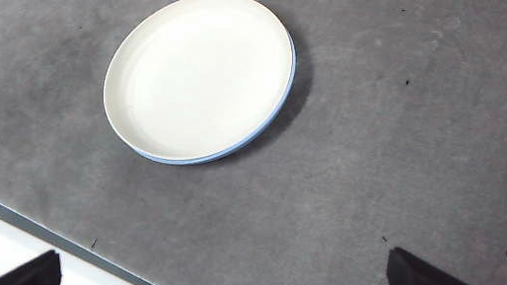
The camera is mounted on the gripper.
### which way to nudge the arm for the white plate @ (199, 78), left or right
left

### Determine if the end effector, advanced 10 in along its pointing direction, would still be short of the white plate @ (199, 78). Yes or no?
Yes.

